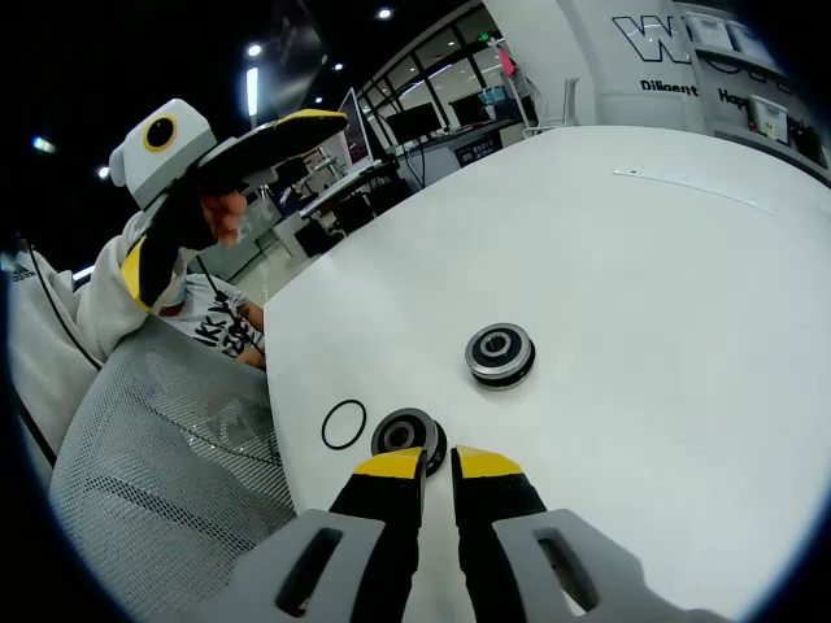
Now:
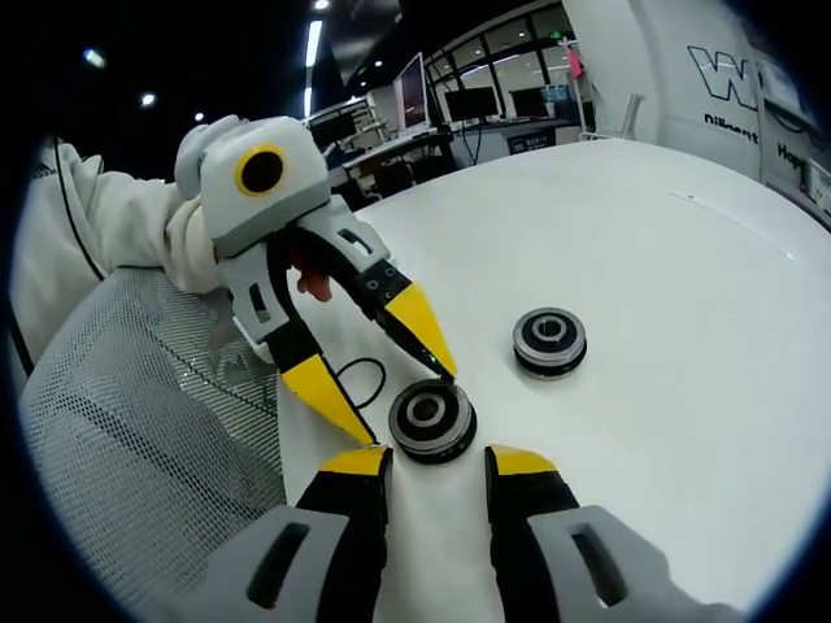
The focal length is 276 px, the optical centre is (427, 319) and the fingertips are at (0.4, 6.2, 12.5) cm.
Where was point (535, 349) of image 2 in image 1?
[485, 366]
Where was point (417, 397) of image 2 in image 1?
[391, 427]
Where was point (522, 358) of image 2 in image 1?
[476, 375]
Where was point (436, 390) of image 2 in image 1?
[406, 418]
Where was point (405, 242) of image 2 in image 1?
[366, 282]
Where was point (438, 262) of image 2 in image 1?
[395, 295]
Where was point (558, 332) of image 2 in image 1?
[504, 346]
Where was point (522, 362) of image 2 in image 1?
[477, 378]
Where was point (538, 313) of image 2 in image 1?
[484, 332]
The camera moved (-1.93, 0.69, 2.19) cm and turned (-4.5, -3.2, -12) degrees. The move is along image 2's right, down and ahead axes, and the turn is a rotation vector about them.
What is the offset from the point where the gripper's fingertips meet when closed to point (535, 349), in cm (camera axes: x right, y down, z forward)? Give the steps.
In image 1: (485, 366)
Lens distortion: too large to triangulate
Depth by eye ≈ 13.4 cm
Right of the camera ≈ 5.6 cm
Down from the camera ≈ 1.6 cm
Offset = (right, down, depth) − fingertips = (5.6, 1.6, 13.4) − (0.4, 6.2, 12.5) = (5.2, -4.6, 0.9) cm
Between the fingers? no
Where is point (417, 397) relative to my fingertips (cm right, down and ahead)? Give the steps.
In image 1: (391, 427)
Lens distortion: too large to triangulate
Depth by eye ≈ 13.2 cm
Right of the camera ≈ -0.5 cm
Down from the camera ≈ 3.9 cm
Offset = (right, down, depth) − fingertips = (-0.5, 3.9, 13.2) − (0.4, 6.2, 12.5) = (-0.9, -2.3, 0.7) cm
Between the fingers? no
